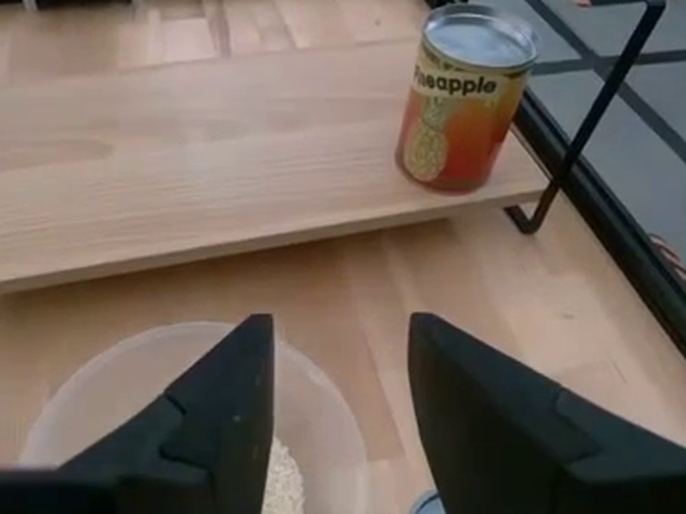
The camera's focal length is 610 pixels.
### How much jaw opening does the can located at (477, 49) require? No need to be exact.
0.06 m.

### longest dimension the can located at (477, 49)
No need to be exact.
0.11 m.

